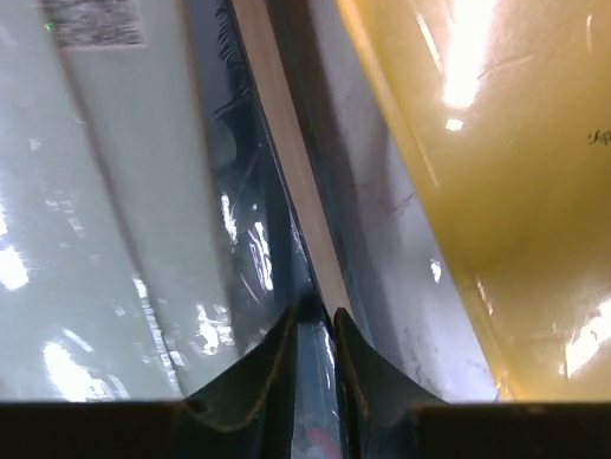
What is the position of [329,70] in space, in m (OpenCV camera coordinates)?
(0.007, -0.048, 0.142)

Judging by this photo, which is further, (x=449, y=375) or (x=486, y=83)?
(x=449, y=375)

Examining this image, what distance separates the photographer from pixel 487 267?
4.68 inches

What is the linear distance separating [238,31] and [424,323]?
0.113m

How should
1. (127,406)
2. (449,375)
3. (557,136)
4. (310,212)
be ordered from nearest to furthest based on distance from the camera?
(127,406) → (557,136) → (310,212) → (449,375)

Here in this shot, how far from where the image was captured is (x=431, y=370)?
6.79 inches

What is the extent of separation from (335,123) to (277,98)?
0.095ft

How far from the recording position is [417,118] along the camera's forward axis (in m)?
0.111

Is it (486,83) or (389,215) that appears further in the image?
(389,215)

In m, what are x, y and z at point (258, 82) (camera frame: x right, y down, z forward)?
(-0.012, -0.038, 0.122)

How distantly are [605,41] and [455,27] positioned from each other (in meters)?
0.028

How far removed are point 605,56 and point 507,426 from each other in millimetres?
76

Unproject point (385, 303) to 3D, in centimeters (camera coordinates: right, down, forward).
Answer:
(3.0, 2.8, 17.2)

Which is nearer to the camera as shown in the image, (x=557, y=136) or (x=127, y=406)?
(x=127, y=406)

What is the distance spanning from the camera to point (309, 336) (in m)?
0.147

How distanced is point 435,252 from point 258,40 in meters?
0.082

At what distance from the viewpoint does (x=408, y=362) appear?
0.179 meters

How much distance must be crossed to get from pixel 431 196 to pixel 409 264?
42 mm

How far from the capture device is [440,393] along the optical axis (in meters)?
0.176

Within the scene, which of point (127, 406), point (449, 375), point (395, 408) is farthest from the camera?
point (449, 375)

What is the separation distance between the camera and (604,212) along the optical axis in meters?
0.093

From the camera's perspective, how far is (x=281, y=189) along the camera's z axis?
0.132 metres

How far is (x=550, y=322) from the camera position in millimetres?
114
